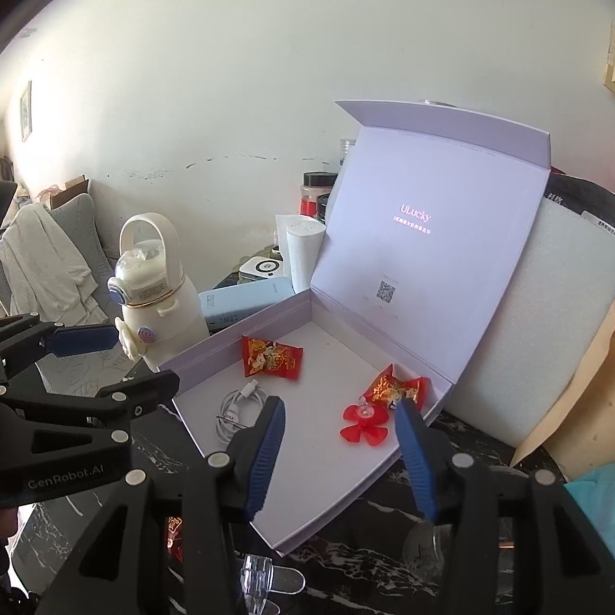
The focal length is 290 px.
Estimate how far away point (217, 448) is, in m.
0.261
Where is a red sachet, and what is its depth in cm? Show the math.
Location: (270, 357)
Opposite edges: (242, 356), (300, 366)
Size in pixels = sqrt((300 - 242)^2 + (366 - 356)^2) = 59 px
Actual size ≈ 6.9 cm
Distance = focal length * actual size / size in pixels = 290 * 6.9 / 59 = 33.9 cm
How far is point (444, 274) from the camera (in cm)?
25.7
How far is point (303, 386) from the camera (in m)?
0.327
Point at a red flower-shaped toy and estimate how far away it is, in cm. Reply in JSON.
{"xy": [368, 417], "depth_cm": 27.0}
